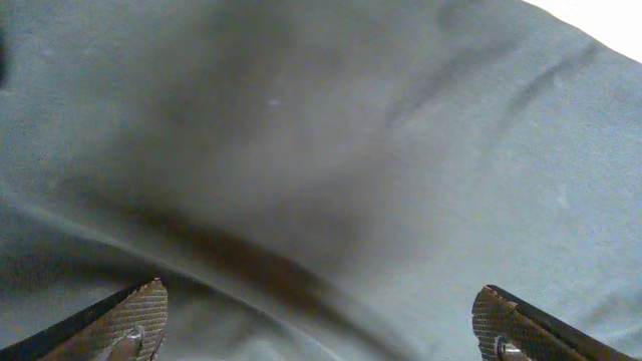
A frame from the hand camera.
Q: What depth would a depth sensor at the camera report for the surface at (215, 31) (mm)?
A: 135 millimetres
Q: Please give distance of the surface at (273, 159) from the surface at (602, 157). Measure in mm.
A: 171 millimetres
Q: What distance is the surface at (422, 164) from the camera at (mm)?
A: 160 millimetres
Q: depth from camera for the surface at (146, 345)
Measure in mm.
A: 86 millimetres
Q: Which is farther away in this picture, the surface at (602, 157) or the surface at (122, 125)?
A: The surface at (602, 157)
